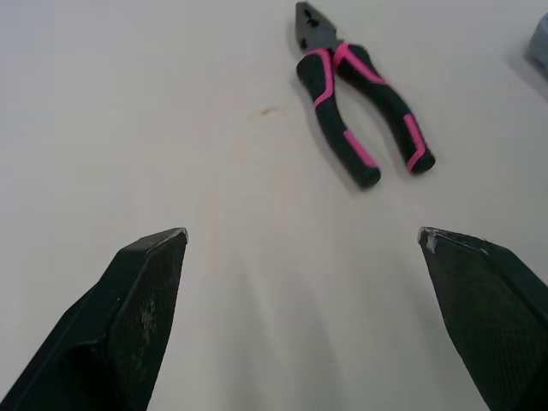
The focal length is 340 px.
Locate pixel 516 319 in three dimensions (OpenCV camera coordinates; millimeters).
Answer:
(45, 21, 63)

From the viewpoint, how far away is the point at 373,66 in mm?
206

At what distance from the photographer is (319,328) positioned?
0.152 metres

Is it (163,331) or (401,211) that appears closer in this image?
(163,331)

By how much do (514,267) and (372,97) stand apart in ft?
0.506

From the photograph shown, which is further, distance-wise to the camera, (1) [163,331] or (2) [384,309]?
(2) [384,309]

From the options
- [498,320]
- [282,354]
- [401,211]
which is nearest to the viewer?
[498,320]

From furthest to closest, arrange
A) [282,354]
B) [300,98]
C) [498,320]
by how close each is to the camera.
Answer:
[300,98] > [282,354] > [498,320]

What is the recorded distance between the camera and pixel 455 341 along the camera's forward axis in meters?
0.084

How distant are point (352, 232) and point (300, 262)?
1.22 inches

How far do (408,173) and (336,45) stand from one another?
95mm

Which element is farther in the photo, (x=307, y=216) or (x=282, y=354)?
(x=307, y=216)

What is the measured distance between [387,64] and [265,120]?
0.092 m

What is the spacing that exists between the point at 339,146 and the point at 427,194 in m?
0.053

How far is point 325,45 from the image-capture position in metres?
0.215

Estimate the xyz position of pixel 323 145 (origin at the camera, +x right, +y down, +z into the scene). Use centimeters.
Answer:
(2.7, -3.6, 19.4)

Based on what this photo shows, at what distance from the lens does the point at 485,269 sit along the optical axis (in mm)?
71

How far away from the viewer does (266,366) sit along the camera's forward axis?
14.6 centimetres

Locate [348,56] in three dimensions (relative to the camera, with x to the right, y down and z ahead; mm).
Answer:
(44, -93, 206)

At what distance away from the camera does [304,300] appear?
0.518 ft

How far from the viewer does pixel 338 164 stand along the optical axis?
18.8cm

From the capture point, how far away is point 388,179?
0.183m

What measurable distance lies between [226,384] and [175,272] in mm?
78
